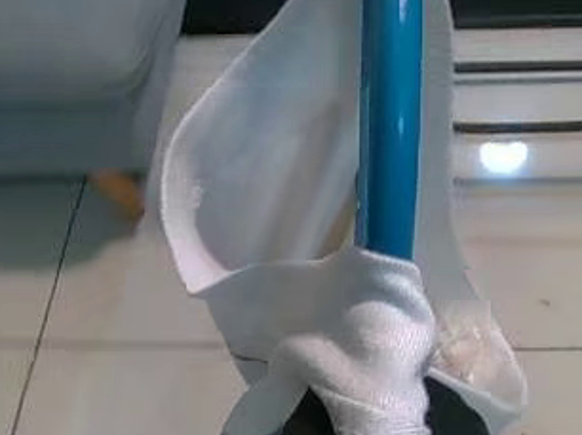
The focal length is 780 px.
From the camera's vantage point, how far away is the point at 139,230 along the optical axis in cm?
111.3

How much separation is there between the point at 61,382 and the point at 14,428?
0.08 m

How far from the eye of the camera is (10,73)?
0.84m

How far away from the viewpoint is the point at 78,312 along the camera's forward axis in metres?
1.03

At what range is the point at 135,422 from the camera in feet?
3.03

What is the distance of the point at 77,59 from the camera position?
84.3 centimetres

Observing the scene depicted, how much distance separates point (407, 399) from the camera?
0.07 meters

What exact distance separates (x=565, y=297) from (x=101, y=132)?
63.0 centimetres

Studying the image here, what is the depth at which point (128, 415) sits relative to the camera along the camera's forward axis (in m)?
0.93

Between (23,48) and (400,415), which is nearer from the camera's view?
(400,415)

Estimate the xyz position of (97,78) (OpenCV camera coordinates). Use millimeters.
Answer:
(-205, -146, 847)

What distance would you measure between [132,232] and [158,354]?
0.21 m

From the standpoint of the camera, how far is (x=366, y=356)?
3.07 inches

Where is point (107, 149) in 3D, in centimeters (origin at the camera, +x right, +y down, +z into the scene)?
(-21.9, -8.1, 94.4)

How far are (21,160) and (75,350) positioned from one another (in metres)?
0.25

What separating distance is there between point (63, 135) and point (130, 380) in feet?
1.01

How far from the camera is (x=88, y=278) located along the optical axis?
1068mm

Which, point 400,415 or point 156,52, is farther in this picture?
point 156,52

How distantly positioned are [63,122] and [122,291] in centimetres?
25.4

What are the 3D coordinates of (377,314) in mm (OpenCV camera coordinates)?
(9, 10, 81)
